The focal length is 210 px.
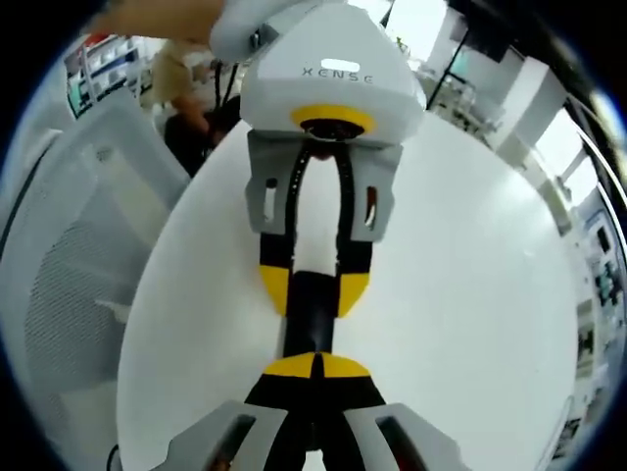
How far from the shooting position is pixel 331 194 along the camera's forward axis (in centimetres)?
23.1

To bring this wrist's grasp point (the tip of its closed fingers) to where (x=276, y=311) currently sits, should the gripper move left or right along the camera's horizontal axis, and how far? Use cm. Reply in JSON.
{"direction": "left", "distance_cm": 4.4}

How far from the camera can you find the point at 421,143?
1.092ft

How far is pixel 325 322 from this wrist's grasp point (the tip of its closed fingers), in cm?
3.0

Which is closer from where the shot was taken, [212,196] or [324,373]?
[324,373]

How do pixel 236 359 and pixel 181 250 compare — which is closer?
pixel 236 359

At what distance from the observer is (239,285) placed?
0.172m

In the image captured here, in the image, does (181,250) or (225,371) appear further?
(181,250)

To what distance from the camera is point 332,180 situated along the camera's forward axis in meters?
0.242

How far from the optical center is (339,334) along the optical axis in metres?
0.167

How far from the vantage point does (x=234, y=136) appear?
0.261m

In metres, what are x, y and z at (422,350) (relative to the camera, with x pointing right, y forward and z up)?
(0.105, 0.167, -0.097)

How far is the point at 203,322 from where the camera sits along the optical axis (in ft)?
0.500

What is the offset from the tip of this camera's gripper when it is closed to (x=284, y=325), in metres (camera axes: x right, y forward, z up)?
(-0.037, 0.036, -0.006)

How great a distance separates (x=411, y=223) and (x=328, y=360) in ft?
0.651

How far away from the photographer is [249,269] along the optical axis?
0.180 m

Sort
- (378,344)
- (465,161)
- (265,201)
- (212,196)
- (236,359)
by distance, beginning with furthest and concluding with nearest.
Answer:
(465,161) > (212,196) > (378,344) > (236,359) > (265,201)

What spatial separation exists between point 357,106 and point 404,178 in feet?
0.839

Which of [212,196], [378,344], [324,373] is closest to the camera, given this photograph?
[324,373]

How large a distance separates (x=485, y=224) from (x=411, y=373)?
0.281m

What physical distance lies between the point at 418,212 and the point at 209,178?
0.882 ft

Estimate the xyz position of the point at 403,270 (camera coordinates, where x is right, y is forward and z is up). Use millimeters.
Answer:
(91, 202, -19)

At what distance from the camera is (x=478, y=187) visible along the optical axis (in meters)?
0.313

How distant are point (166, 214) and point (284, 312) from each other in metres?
0.207

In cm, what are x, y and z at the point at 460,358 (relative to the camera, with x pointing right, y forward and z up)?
(16.2, 16.6, -11.9)

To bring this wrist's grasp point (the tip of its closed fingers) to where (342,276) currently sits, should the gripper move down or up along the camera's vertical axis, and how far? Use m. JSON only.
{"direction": "up", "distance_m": 0.039}

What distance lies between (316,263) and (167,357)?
168mm
